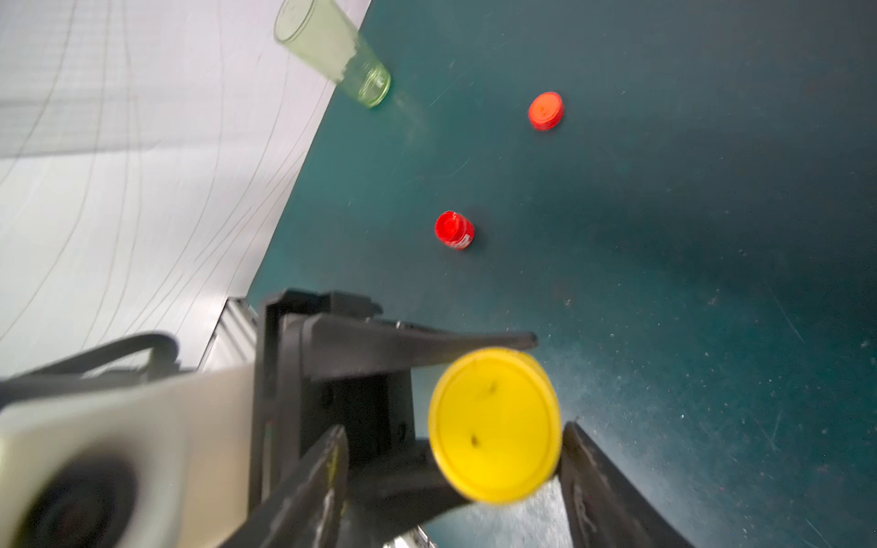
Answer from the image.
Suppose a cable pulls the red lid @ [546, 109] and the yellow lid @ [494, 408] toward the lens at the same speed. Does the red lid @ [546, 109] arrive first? no
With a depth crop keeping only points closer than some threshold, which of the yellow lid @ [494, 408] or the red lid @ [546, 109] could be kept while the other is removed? the yellow lid
